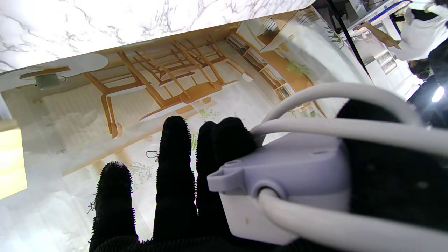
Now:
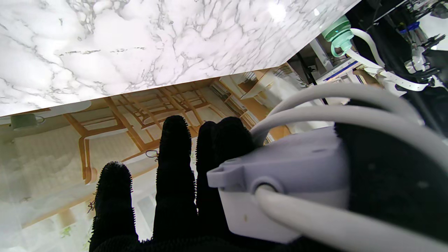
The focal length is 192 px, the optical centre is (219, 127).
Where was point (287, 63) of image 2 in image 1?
[313, 7]
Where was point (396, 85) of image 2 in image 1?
[446, 22]
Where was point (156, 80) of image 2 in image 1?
[170, 25]
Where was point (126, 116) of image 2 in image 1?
[143, 73]
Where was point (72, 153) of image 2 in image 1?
[97, 109]
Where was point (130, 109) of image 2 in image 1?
[146, 66]
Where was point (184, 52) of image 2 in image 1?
out of view
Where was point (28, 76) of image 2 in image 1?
[41, 18]
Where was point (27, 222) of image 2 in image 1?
[66, 171]
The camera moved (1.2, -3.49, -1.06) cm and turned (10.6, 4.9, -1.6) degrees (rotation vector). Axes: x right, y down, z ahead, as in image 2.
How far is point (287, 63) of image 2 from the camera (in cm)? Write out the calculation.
Match in image 1: (313, 7)
Lens distortion: small
Without the rotation = (313, 7) rotated by (-10.6, -4.9, 1.6) degrees = (289, 57)
Disparity in y = 57 − 63 = -6 px, too small to triangulate
Estimated depth ≈ 132.4 cm
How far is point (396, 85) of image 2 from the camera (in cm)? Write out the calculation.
Match in image 1: (446, 22)
Lens distortion: too large to triangulate
Estimated depth ≈ 71.2 cm
